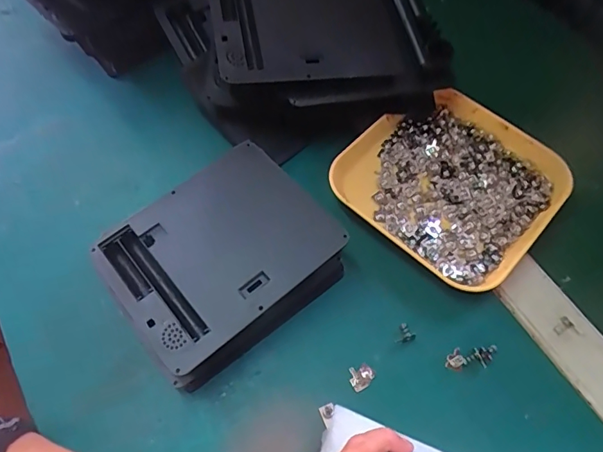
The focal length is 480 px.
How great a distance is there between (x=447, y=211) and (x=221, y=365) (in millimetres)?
195

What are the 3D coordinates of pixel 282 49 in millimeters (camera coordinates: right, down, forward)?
(-14, -129, 348)

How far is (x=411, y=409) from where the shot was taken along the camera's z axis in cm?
30.2

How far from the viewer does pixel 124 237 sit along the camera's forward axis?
31.4cm

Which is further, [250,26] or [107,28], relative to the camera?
[107,28]

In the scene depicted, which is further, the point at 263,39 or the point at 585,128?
the point at 585,128

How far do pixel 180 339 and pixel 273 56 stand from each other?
0.686 feet

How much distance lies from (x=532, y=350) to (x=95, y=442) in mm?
282

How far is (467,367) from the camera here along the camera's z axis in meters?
0.307

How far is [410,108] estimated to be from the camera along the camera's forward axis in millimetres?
384

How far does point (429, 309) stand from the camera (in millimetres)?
319

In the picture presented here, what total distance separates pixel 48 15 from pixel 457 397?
1.378ft

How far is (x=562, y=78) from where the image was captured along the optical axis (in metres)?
0.444

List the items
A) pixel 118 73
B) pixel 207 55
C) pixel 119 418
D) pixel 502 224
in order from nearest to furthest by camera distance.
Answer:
pixel 119 418
pixel 502 224
pixel 207 55
pixel 118 73

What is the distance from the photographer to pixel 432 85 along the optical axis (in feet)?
1.218

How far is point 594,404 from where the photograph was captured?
0.977 feet

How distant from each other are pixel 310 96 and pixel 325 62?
34mm

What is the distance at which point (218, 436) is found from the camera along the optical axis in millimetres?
294

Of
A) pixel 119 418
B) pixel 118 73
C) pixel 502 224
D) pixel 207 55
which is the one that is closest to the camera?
pixel 119 418

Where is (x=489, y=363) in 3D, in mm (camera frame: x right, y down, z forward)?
(121, 89, 306)

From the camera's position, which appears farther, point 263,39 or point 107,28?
point 107,28

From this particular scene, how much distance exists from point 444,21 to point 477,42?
0.039m

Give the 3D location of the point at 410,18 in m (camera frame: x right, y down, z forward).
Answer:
(0.086, -0.163, 0.375)
